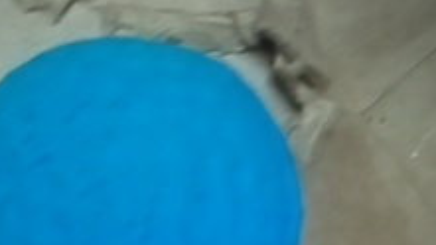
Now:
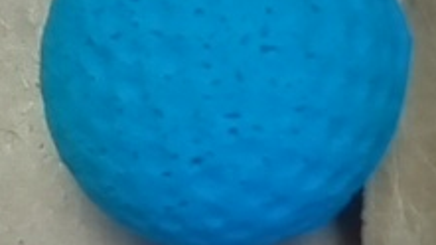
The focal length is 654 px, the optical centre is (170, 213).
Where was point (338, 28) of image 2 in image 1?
[223, 210]
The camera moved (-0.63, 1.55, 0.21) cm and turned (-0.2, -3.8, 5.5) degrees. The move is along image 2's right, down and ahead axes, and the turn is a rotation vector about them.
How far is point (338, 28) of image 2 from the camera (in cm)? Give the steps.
Match in image 1: (223, 210)
Lens distortion: small
Without the rotation = (223, 210) rotated by (0.2, 3.8, -5.5) degrees = (266, 200)
Shift in y = 200 - 28 = 172 px
Pixels from centre = 200 - 213 = -13 px
Depth = (focal length × move down - pixels from centre × move ahead) / shift = (654 × 1.55 - (-13) × 0.21) / 172 = (1013.7 - (-2.73)) / 172 = 1016.43 / 172 = 5.9 cm
